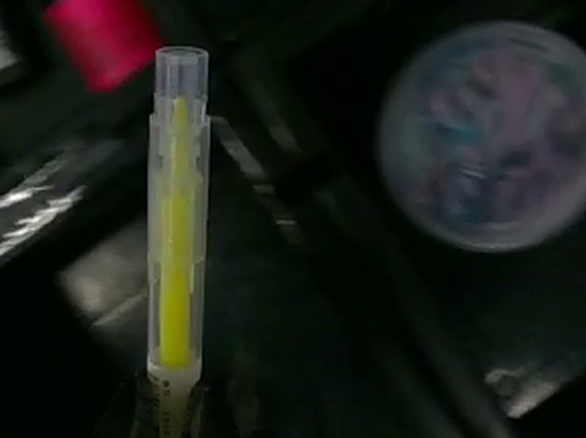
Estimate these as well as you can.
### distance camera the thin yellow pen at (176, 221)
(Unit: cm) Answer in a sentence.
It's about 12.4 cm away.

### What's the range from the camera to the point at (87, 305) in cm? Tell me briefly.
27.5 cm.

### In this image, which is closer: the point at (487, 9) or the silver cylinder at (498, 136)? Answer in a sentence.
The silver cylinder at (498, 136) is in front.

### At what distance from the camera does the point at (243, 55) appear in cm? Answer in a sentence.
It's 19.4 cm away.

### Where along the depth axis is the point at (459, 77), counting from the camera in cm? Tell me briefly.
Somewhere near 22.7 cm.

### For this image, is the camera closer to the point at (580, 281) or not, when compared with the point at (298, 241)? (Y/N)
N

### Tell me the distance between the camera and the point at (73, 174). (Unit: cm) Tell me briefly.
Depth: 19.6 cm.

